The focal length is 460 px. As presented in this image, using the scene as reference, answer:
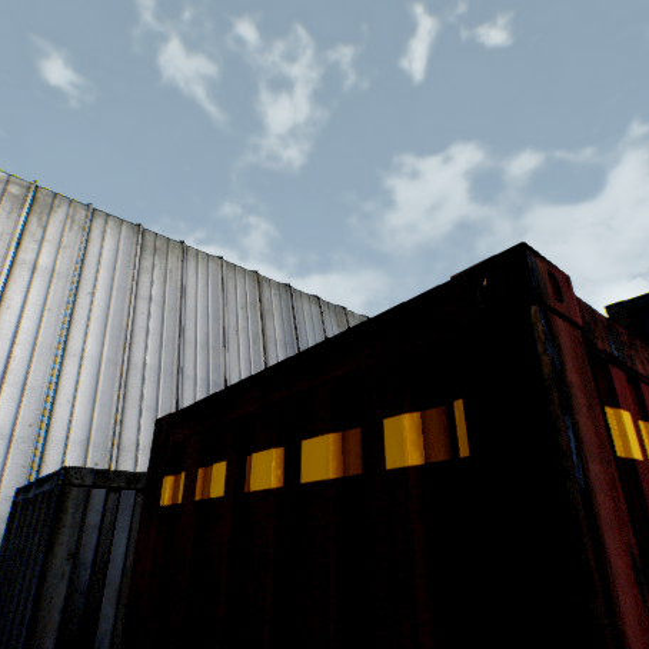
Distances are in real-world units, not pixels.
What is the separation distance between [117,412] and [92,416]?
54 centimetres

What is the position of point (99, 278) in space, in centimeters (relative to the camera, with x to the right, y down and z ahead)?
(-610, -126, 1273)

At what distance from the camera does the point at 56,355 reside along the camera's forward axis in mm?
10845

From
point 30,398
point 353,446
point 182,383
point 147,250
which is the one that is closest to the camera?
point 353,446

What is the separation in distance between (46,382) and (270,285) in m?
8.57

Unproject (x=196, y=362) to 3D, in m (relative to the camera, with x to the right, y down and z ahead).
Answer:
(-3.64, 1.09, 13.24)

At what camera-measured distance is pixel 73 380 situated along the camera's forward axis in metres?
10.8

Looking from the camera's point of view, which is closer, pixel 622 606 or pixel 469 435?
pixel 622 606

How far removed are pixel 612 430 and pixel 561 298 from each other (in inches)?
19.5

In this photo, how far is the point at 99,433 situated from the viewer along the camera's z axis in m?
10.5

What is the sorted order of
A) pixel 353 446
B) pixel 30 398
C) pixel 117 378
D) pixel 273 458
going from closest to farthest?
pixel 353 446 < pixel 273 458 < pixel 30 398 < pixel 117 378

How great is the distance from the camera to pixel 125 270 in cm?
1341

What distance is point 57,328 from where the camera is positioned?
11.2 m

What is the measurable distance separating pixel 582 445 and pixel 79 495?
500 cm

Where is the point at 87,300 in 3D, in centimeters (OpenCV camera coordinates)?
(-611, -60, 1213)

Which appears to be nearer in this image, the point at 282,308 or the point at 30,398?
the point at 30,398

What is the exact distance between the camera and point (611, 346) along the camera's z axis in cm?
159

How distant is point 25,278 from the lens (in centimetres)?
1139

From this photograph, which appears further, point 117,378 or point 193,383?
point 193,383

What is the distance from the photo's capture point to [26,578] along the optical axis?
473cm

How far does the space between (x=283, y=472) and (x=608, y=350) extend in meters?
1.30

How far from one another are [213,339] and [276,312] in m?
3.21

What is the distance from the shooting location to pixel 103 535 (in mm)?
4792
